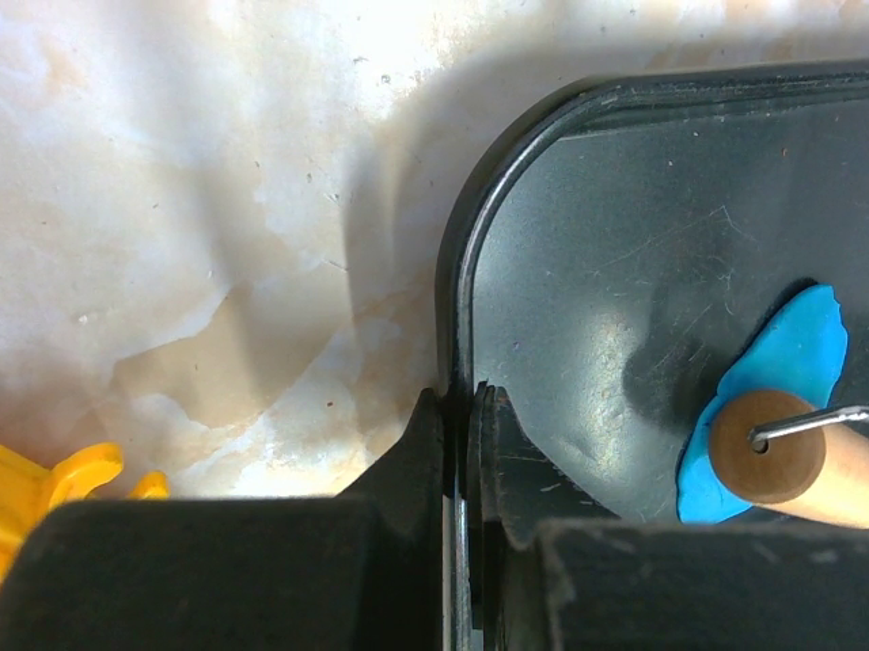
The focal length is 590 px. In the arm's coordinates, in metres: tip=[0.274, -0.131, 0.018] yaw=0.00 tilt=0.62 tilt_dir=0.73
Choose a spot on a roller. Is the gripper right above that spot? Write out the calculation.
Roller: at (820, 475)
Going straight down, the gripper lands at: (463, 395)
Offset right in the picture ≈ 0.108 m
Offset up in the picture ≈ -0.041 m
Picture right, in the arm's axes = (cos(yaw), sin(yaw)) = (cos(0.00), sin(0.00)) = (1.000, 0.000)
Picture up, in the arm's axes = (-sin(yaw), cos(yaw)) = (0.000, 1.000)
Move = offset right * picture right + offset up * picture up = 0.108 * (1.000, 0.000) + (-0.041) * (0.000, 1.000) = (0.108, -0.041) m
Target = tip + move = (0.274, -0.131) + (0.108, -0.041) = (0.382, -0.172) m
Length of the move = sqrt(0.108^2 + (-0.041)^2) = 0.116 m
Lined up (within 0.02 m)? 0.116 >= 0.02, so no
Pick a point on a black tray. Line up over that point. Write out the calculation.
Black tray: at (680, 195)
Going straight down, the gripper lands at: (463, 395)
Offset right in the picture ≈ 0.066 m
Offset up in the picture ≈ 0.045 m
Picture right, in the arm's axes = (cos(yaw), sin(yaw)) = (cos(0.00), sin(0.00)) = (1.000, 0.000)
Picture up, in the arm's axes = (-sin(yaw), cos(yaw)) = (0.000, 1.000)
Move = offset right * picture right + offset up * picture up = 0.066 * (1.000, 0.000) + 0.045 * (0.000, 1.000) = (0.066, 0.045) m
Target = tip + move = (0.274, -0.131) + (0.066, 0.045) = (0.340, -0.086) m
Length of the move = sqrt(0.066^2 + 0.045^2) = 0.080 m
Lined up already (within 0.02 m)? 0.080 >= 0.02, so no
